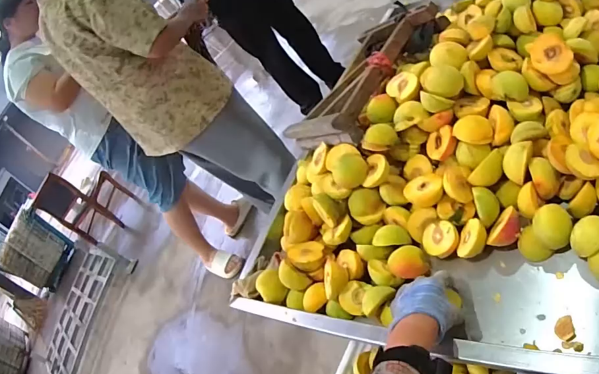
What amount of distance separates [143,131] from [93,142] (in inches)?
18.79

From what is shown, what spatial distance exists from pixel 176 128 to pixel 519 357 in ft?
3.079

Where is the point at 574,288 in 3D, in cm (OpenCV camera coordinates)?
(34.2, 12.5, 41.3)

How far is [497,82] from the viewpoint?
58.3 cm

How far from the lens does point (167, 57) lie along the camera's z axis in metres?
0.976

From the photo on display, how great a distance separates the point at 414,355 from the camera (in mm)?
383

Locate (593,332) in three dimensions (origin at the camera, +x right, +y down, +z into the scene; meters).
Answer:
(0.341, 0.169, 0.364)

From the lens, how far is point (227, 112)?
1158mm

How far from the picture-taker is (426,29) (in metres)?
0.725

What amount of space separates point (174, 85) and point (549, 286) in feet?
3.054

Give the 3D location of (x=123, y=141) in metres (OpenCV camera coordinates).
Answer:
(-0.661, -0.180, 1.401)

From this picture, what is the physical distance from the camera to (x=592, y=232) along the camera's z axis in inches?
15.47

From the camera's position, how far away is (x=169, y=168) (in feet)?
5.022

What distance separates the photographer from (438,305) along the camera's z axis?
1.469 feet

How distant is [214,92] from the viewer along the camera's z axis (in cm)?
105.8
